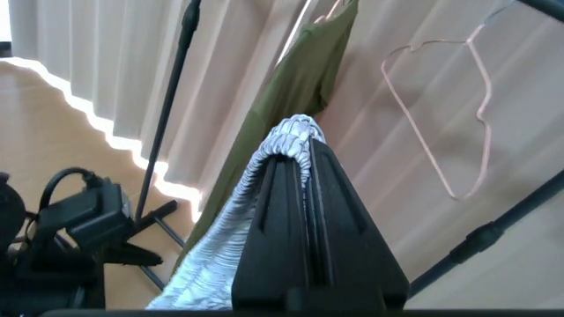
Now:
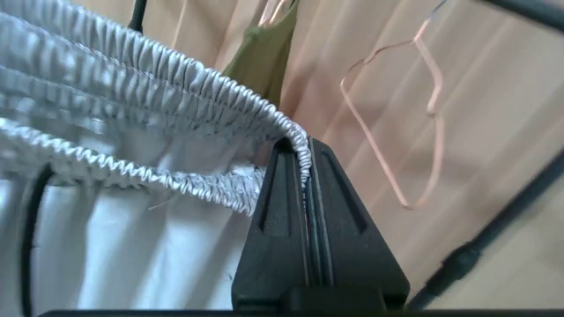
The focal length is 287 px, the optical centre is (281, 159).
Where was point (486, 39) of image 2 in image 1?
[534, 29]
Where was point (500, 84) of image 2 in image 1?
[540, 74]
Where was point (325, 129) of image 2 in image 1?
[360, 109]
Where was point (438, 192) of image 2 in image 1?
[464, 172]
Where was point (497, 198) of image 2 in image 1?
[520, 181]
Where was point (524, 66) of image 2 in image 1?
out of view
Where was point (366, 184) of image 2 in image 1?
[396, 161]
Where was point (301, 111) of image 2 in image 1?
[340, 90]
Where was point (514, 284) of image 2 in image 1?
[524, 258]
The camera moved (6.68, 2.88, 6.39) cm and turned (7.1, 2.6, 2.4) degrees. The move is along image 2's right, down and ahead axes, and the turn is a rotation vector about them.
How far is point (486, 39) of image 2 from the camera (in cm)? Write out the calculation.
In image 1: (534, 29)
Lens distortion: small
Corrected for the turn = (534, 29) rotated by (-7.1, -2.6, -2.4) degrees = (496, 64)
Parallax in y = 64 - 39 = 25 px
Pixels from centre = 64 - 159 = -95 px
Depth = (focal length × move down - pixels from centre × move ahead) / parallax = (287 × 2.88 - (-95) × 6.39) / 25 = (826.56 - (-607.05)) / 25 = 1433.61 / 25 = 57.3 cm
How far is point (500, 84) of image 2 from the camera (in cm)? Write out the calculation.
In image 1: (540, 74)
Lens distortion: small
Corrected for the turn = (540, 74) rotated by (-7.1, -2.6, -2.4) degrees = (507, 104)
Parallax in y = 104 - 84 = 20 px
Pixels from centre = 104 - 159 = -55 px
Depth = (focal length × move down - pixels from centre × move ahead) / parallax = (287 × 2.88 - (-55) × 6.39) / 20 = (826.56 - (-351.45)) / 20 = 1178.01 / 20 = 58.9 cm
